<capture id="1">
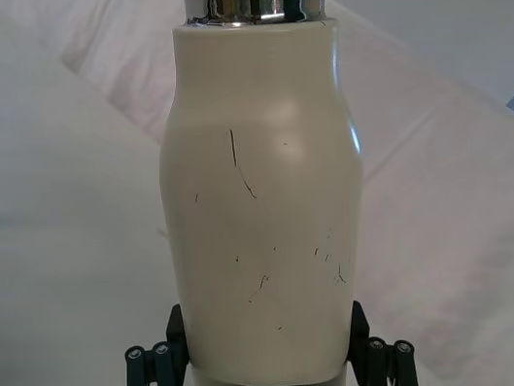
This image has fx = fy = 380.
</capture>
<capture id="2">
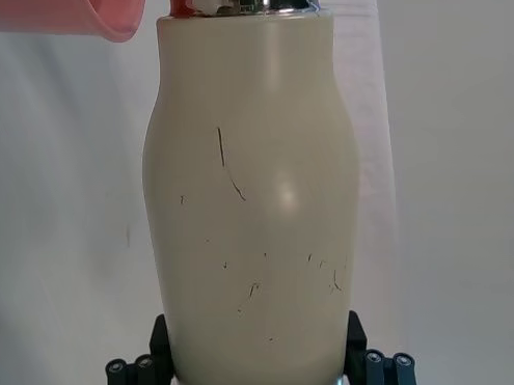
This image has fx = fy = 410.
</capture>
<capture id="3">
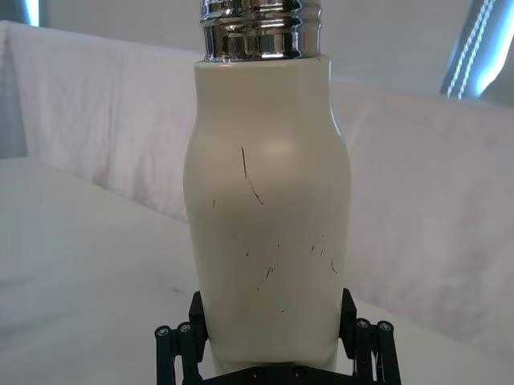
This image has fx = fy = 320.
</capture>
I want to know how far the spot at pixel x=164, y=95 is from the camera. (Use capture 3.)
632 mm
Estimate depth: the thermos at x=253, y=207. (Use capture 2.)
111 mm
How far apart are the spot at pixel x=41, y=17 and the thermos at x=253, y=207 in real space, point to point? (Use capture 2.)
72 mm
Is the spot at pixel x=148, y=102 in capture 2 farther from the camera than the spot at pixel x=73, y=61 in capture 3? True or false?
false
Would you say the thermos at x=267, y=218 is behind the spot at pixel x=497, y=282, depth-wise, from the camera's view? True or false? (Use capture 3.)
false
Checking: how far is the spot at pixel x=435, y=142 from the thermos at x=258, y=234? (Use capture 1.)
443 mm
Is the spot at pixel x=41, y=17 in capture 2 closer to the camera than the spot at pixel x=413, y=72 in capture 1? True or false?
true
